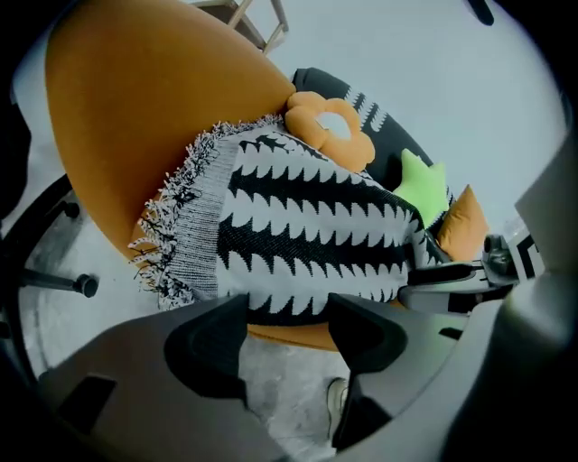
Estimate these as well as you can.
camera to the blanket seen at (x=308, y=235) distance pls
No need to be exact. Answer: It's about 113 millimeters away.
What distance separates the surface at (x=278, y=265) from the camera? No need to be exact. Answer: 100 millimeters from the camera.
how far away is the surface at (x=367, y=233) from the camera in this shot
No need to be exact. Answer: Somewhere near 116 millimeters.
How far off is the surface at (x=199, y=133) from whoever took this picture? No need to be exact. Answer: Somewhere near 123 millimeters.
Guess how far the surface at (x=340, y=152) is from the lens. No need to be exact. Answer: I'd say 311 millimeters.
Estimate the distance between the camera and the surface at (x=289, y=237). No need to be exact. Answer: The camera is 108 millimeters from the surface at (x=289, y=237).
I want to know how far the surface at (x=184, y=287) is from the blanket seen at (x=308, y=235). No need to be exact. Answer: About 103 millimeters.
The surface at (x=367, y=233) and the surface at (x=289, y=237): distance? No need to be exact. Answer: Approximately 72 millimeters.
